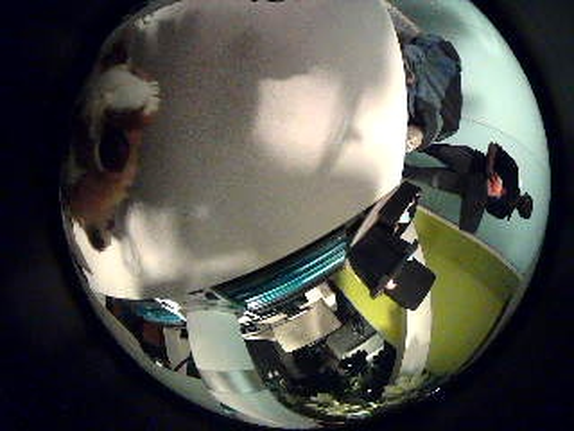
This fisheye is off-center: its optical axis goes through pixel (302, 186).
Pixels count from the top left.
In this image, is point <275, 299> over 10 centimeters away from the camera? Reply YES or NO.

YES

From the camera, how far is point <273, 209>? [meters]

0.093

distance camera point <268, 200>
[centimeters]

8.9

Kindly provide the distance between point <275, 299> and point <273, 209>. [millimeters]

250

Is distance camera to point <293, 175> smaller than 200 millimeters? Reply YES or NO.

YES

